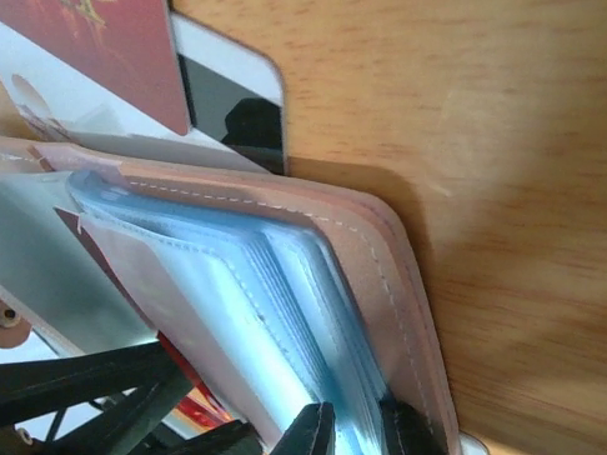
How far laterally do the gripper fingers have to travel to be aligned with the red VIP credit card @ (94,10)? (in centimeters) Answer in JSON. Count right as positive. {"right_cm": -3.8}
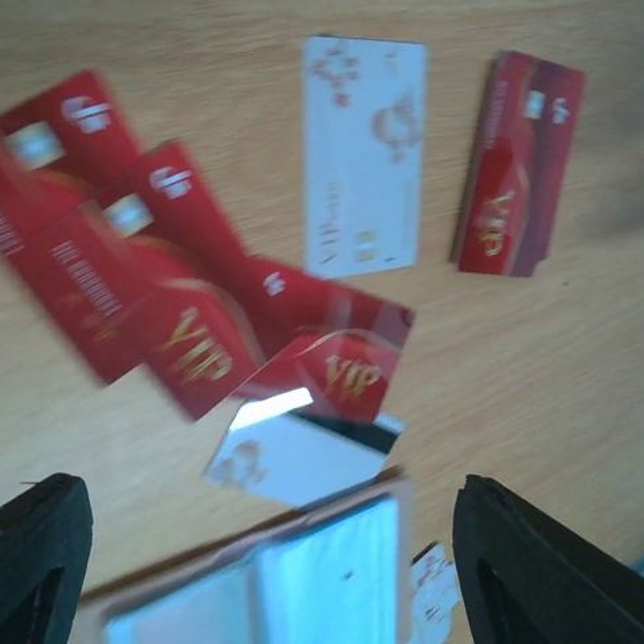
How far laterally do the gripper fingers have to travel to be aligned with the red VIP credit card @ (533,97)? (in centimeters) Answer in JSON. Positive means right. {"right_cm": 11.2}
